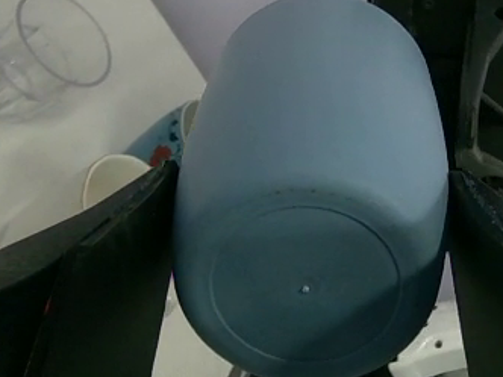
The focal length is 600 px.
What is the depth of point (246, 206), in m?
0.108
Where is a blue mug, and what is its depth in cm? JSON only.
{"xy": [161, 144], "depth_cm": 50.8}
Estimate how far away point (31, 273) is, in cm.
8.1
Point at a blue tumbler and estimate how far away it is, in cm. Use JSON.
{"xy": [312, 196], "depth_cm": 10.8}
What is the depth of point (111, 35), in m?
0.638
